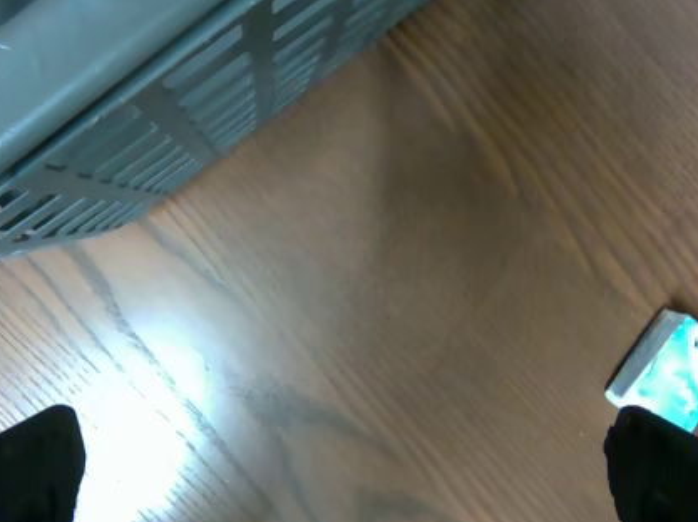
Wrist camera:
The side offset from the fingertips to the small Kleenex pack works out to 21.9cm to the right.
